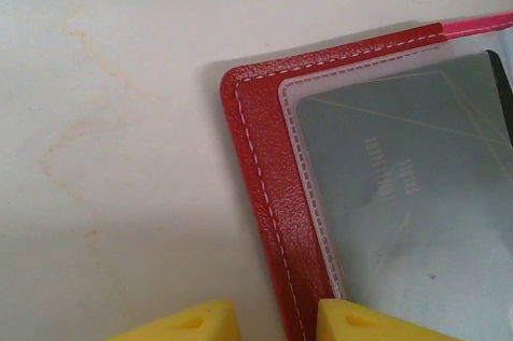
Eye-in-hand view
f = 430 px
- fingertip aim correction toward the red stitched card holder at (295, 232) (inches; positive means right and up): 0.2, 0.7
- the red stitched card holder at (295, 232) offset from the jaw tips along pointing direction (inches): 0.3
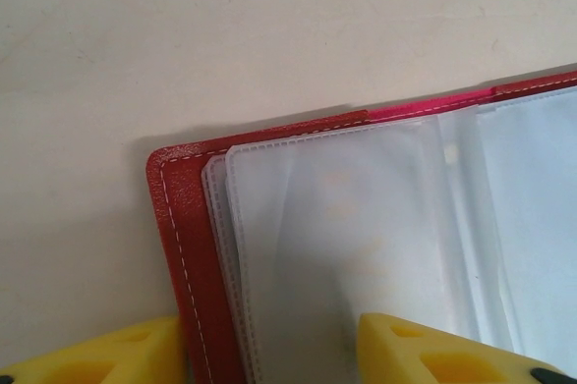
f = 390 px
- fingertip aim correction toward the red stitched card holder at (175, 167) (inches; positive means right and up): -0.9, 1.5
- the red stitched card holder at (175, 167) offset from the jaw tips along pointing direction (inches): 0.6
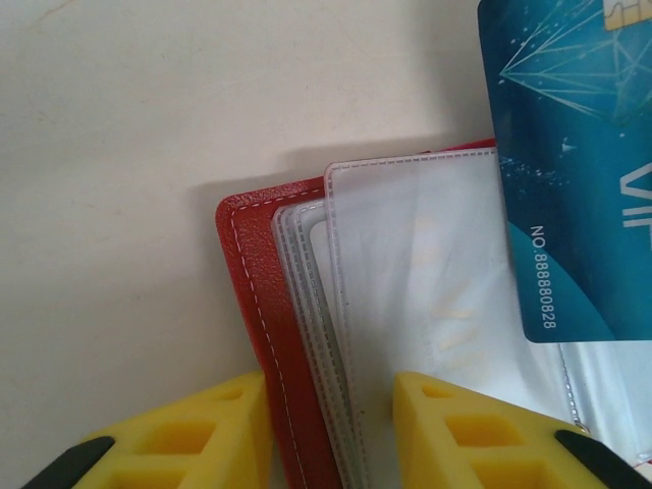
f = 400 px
- fingertip aim correction toward the bluish card at (568, 80) (inches; positive means right and up): 1.9, 2.6
- the red card holder at (242, 218) offset from the jaw tips along pointing direction (inches): 0.5
